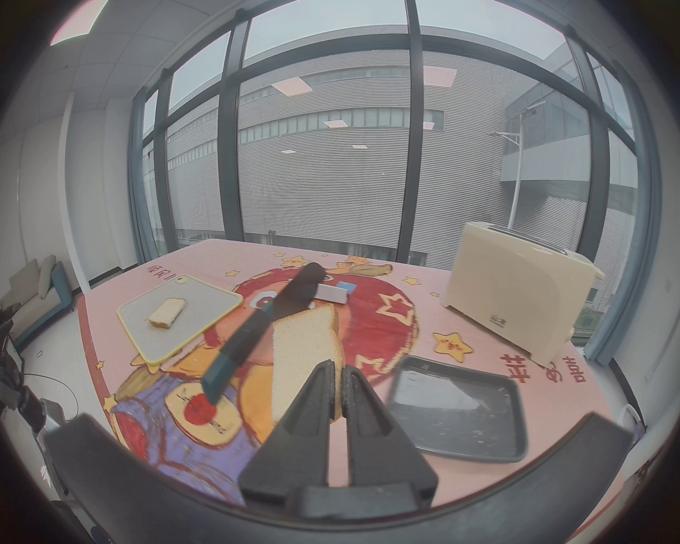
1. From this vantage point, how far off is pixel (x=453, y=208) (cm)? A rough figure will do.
99 cm.
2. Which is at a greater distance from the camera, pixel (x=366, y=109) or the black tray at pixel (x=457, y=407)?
Pixel (x=366, y=109).
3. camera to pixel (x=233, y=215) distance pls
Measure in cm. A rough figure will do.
150 cm.
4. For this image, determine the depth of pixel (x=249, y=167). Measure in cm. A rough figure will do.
136 cm.
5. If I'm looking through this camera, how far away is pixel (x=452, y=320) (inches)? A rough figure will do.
11 in.
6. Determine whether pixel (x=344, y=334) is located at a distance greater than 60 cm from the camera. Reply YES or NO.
NO.
